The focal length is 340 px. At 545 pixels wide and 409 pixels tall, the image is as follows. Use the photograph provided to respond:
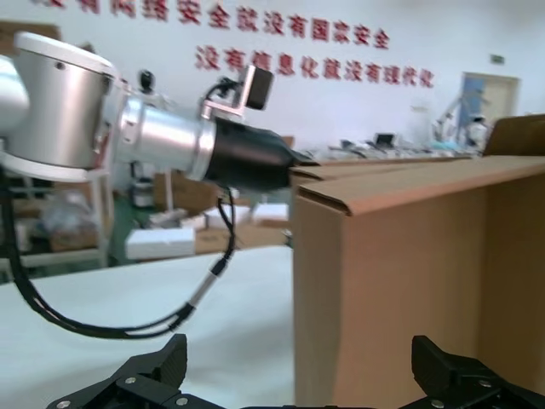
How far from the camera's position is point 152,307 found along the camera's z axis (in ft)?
1.882

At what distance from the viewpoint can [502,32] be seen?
5780 millimetres

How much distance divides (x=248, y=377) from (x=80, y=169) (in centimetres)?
30.5

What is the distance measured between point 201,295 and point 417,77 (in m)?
5.890

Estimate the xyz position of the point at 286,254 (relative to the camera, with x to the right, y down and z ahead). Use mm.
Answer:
(29, 112, 786)

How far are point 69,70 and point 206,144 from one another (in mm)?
131

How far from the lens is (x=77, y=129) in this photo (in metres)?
0.296

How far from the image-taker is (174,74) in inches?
153.94

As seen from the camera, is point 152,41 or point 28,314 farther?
point 152,41

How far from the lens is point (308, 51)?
448.7 centimetres

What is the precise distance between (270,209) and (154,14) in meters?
2.971

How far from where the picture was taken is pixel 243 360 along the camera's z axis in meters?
0.441

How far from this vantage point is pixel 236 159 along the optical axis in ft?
1.152

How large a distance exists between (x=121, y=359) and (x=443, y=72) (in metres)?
6.391

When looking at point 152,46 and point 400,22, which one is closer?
point 152,46

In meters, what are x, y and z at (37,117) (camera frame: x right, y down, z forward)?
(-0.200, -0.075, 0.279)

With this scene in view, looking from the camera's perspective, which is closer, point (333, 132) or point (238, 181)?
point (238, 181)

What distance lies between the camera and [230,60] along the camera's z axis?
162.12 inches

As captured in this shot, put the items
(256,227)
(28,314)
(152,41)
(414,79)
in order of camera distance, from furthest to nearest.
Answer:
(414,79)
(152,41)
(256,227)
(28,314)

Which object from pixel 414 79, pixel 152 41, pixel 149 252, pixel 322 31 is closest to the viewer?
pixel 149 252

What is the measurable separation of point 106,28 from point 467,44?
5.486 metres

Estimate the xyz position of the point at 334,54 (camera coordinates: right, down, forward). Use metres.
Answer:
(0.838, -2.133, 4.648)

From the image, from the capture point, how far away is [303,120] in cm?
473.7
